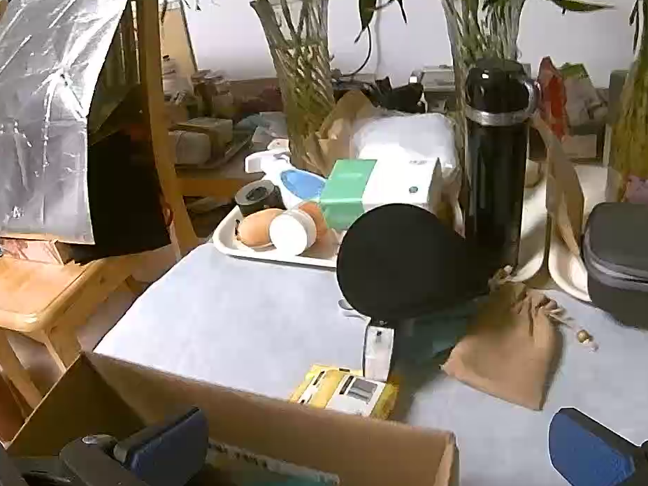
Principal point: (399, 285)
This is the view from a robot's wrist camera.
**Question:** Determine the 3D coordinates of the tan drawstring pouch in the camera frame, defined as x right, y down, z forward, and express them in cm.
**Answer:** [12.3, 6.1, 48.4]

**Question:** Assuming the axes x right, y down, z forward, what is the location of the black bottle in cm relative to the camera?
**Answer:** [11.1, -12.0, 50.5]

